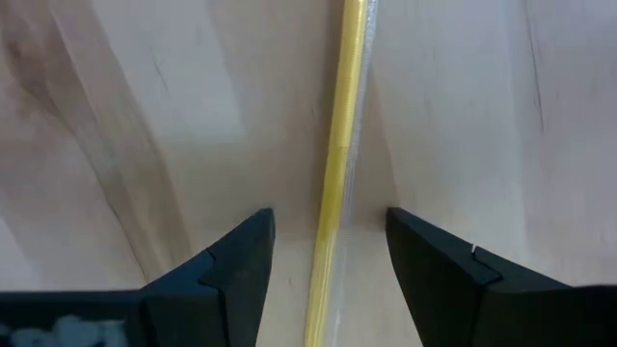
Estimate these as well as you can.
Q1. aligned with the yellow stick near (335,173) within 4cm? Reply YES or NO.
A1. YES

